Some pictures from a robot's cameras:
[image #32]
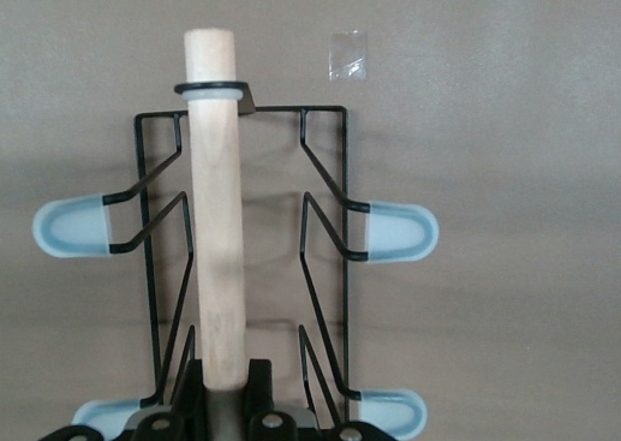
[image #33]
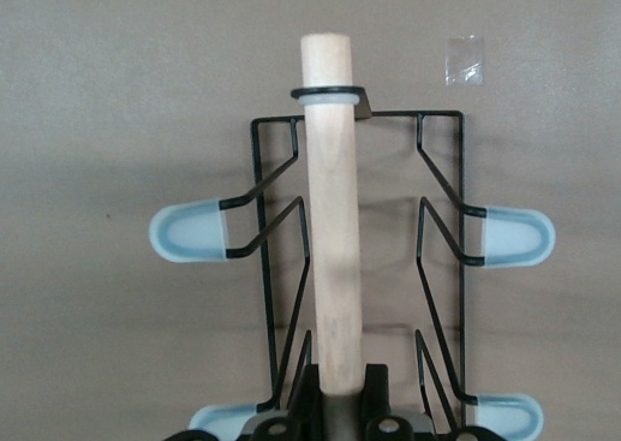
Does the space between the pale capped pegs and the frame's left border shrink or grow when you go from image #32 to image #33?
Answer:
grow
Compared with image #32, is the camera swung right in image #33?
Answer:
no
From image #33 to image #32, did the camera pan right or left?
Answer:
right
